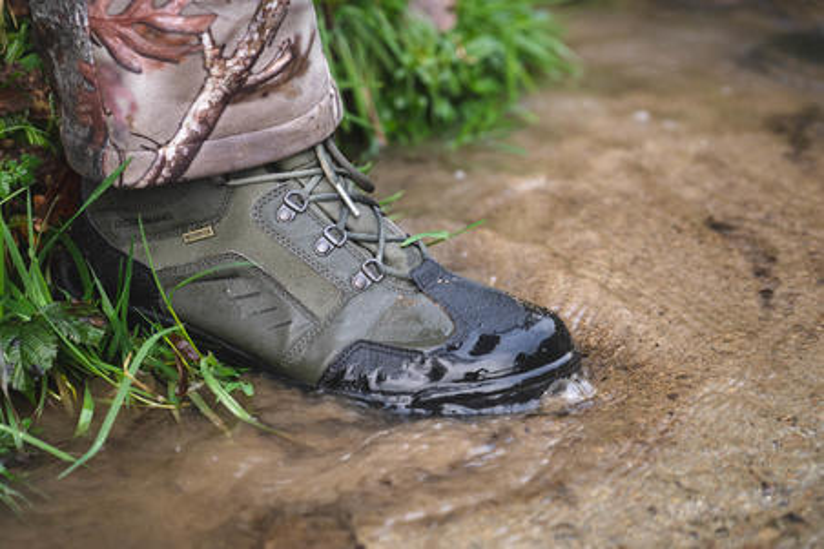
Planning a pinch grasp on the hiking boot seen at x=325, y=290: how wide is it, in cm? Maybe 12.3 cm.
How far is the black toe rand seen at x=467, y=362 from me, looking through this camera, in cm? 65.6 cm, roughly.
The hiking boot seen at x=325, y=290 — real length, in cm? around 29.1 cm
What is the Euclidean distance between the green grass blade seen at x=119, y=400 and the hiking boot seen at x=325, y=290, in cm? Around 12.9 cm, point to point.
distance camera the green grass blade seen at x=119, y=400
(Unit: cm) About 63.6 cm.
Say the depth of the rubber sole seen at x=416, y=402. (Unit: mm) The camera is 658 mm from the rubber sole seen at x=416, y=402.
